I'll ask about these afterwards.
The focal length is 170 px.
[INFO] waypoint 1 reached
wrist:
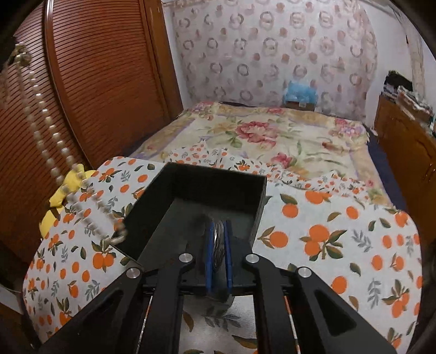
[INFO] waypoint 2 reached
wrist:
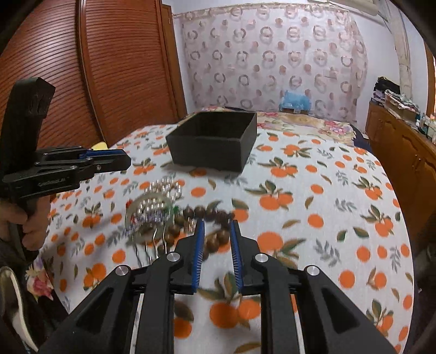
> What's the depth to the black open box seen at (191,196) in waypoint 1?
The photo places the black open box seen at (191,196) in waypoint 1 at a depth of 228 millimeters.
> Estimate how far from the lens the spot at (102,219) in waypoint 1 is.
Along the camera's viewing axis, the spot at (102,219) in waypoint 1 is 231 millimeters out.
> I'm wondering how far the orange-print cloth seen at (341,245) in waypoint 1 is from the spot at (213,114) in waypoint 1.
The vector from the spot at (213,114) in waypoint 1 to the orange-print cloth seen at (341,245) in waypoint 1 has a length of 1195 millimeters.
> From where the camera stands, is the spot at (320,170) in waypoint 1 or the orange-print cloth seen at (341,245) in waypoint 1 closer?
Looking at the spot at (320,170) in waypoint 1 and the orange-print cloth seen at (341,245) in waypoint 1, the camera sits closer to the orange-print cloth seen at (341,245) in waypoint 1.
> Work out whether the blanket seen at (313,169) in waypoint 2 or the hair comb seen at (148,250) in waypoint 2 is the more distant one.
From the camera's viewpoint, the farther of the blanket seen at (313,169) in waypoint 2 and the hair comb seen at (148,250) in waypoint 2 is the blanket.
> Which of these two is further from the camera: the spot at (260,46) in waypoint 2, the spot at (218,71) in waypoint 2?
Of the spot at (260,46) in waypoint 2 and the spot at (218,71) in waypoint 2, the one farther from the camera is the spot at (218,71) in waypoint 2.
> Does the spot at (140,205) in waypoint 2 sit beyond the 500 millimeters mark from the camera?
No
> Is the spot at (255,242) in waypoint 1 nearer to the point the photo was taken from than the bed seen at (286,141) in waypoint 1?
Yes
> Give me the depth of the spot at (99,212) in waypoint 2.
Looking through the camera, the spot at (99,212) in waypoint 2 is about 226 millimeters away.
